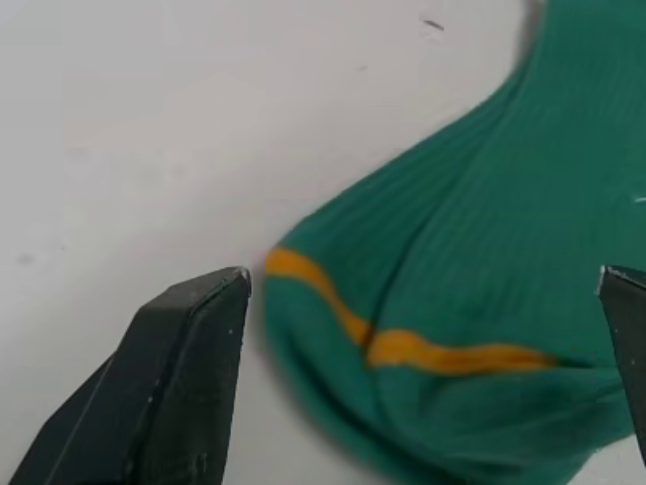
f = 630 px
Q1. Please identify which of the point at [552, 385] and the point at [231, 337] is nearest the camera.
A1. the point at [231, 337]

Q2. Can you see whether the point at [544, 115] or the point at [447, 433] is farther from the camera?
A2. the point at [544, 115]

Q3. Who's farther from the camera here, the point at [457, 310] or the point at [468, 23]?
A3. the point at [468, 23]

Q4. What is the true 3D distance from the point at [468, 23] to the point at [457, 310]?
A4. 142 millimeters

Q5. Estimate the camera's range to the point at [444, 38].
A5. 217 millimeters

Q6. Any idea how far the point at [231, 337] is from the point at [444, 38]?
A6. 163 millimeters

